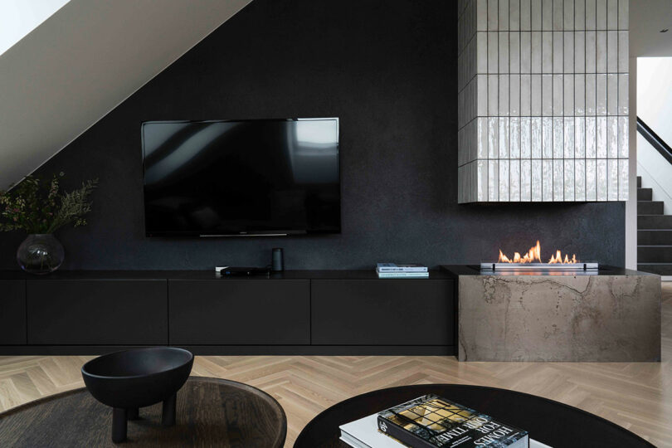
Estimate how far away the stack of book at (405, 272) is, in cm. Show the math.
Edge pixels: (375, 271), (428, 271)
Real size ≈ 32.7 cm
Size in the image = 428 - 375 = 53 px
Focal length ≈ 430 px
Depth = focal length × real size / size in the image = 430 × 32.7 / 53 = 265.3 cm
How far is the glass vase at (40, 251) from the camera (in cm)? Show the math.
Edge pixels: (16, 254), (64, 254)
Real size ≈ 31.1 cm
Size in the image = 64 - 16 = 48 px
Depth = focal length × real size / size in the image = 430 × 31.1 / 48 = 278.6 cm
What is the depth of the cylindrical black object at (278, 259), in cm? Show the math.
Edge pixels: (277, 247), (278, 272)
Real size ≈ 16.6 cm
Size in the image = √((278 - 277)² + (272 - 247)²) = 25 px
Depth = focal length × real size / size in the image = 430 × 16.6 / 25 = 285.5 cm
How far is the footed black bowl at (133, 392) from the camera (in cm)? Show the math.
Edge pixels: (81, 370), (191, 370)
Real size ≈ 20.8 cm
Size in the image = 191 - 81 = 110 px
Depth = focal length × real size / size in the image = 430 × 20.8 / 110 = 81.3 cm
